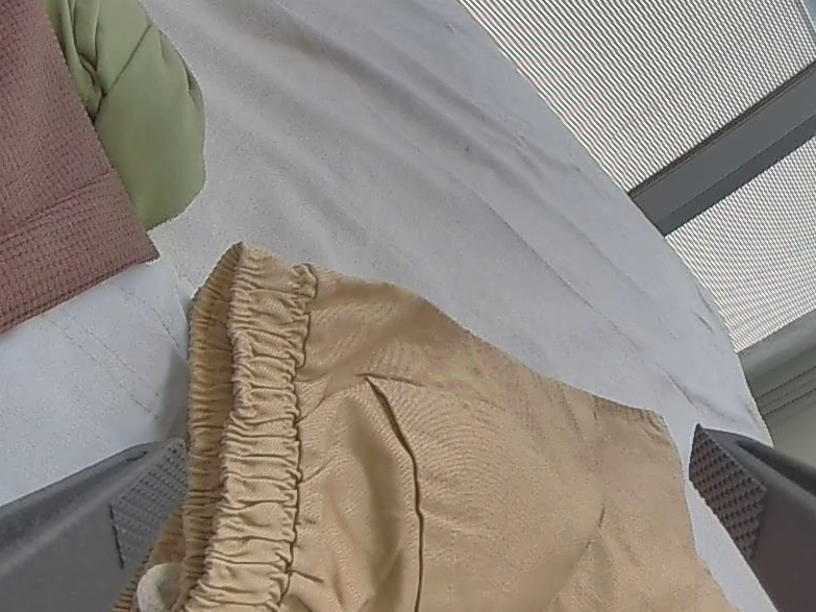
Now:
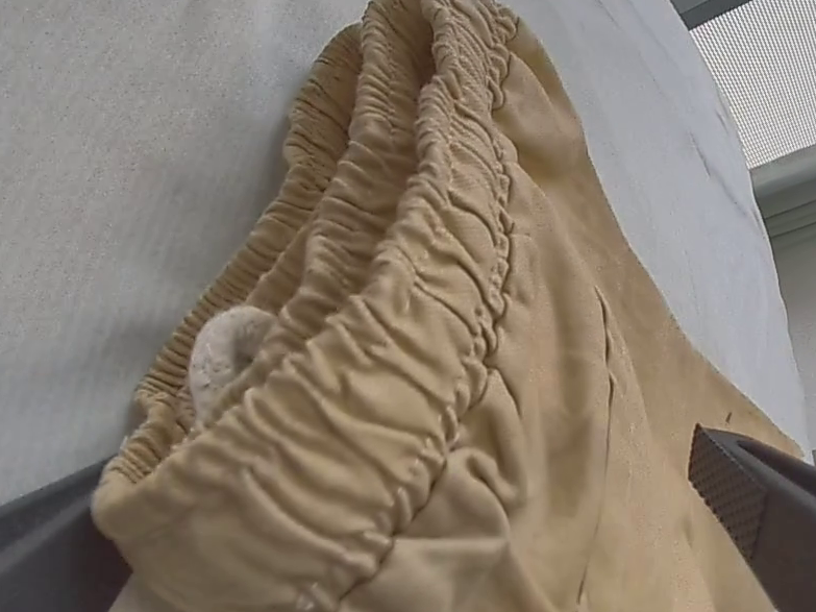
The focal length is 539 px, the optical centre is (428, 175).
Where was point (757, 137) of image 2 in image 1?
[763, 314]
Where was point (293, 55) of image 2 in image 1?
hidden
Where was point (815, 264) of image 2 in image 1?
out of view
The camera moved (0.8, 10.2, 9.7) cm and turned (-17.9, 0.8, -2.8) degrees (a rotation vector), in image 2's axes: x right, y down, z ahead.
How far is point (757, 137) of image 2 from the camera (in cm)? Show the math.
In image 1: (763, 314)
Lens distortion: too large to triangulate
Estimated depth ≈ 155.8 cm
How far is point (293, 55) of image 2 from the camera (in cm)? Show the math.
In image 1: hidden, so can't triangulate
Estimated depth ≈ 15.4 cm
